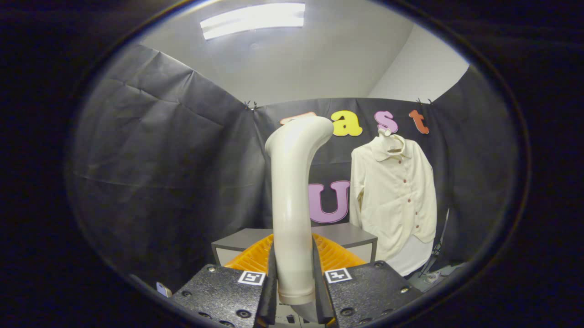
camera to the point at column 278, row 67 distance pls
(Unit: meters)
1.670 m
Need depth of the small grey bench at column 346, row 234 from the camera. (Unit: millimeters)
440 mm
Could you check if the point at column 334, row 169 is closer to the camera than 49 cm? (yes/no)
no
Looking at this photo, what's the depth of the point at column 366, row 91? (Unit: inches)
94.3 in
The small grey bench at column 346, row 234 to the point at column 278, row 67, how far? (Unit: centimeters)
234.8 cm
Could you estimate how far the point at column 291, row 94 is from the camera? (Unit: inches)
91.4 in
